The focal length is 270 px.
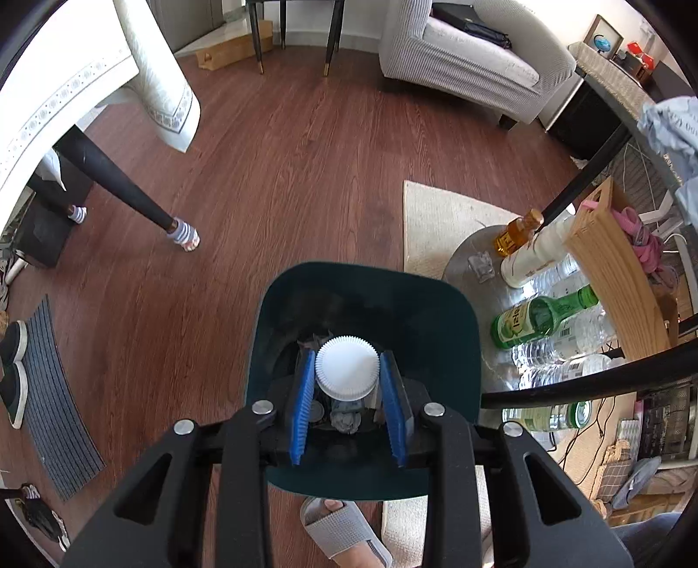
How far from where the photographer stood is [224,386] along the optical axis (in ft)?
1.509

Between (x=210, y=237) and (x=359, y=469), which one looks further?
(x=210, y=237)

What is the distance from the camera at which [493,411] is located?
369mm

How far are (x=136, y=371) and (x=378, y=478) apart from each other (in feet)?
1.759

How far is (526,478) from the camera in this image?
44 millimetres

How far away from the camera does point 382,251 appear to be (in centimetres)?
59.9

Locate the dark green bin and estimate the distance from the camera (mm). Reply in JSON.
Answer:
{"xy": [436, 315], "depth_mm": 317}

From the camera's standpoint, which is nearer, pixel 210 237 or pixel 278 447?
pixel 278 447

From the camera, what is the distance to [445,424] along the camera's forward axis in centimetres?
7.0

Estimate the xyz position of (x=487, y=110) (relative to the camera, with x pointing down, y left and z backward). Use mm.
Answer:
(-873, -688, -961)

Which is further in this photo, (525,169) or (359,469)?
(525,169)

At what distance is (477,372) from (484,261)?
0.965 feet

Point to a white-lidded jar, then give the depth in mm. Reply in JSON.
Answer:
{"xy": [346, 364], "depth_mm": 121}

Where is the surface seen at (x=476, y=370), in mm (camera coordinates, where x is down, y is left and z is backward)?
(82, -131, -240)

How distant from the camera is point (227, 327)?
50.1 cm

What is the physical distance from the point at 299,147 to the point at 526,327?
71.0cm

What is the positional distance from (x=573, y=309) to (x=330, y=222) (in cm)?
52.1

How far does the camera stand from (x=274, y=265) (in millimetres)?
557

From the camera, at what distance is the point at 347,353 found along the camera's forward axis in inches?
4.88
